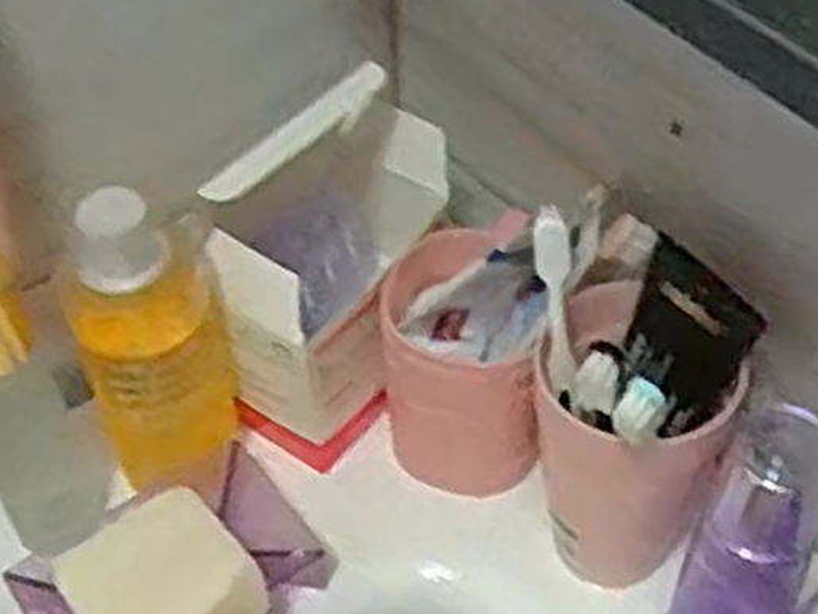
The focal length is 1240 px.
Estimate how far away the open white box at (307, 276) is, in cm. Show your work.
Edges: (328, 89), (328, 446)
Physical size ≈ 17.1 cm
Size in pixels = 446 - 89 = 357 px
Distance = focal length × physical size / size in pixels = 1240 × 17.1 / 357 = 59.4 cm
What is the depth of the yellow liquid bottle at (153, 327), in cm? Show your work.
Edges: (122, 187), (215, 508)
Physical size ≈ 14.9 cm
Size in pixels = √((215 - 122)² + (508 - 187)²) = 334 px
Distance = focal length × physical size / size in pixels = 1240 × 14.9 / 334 = 55.3 cm
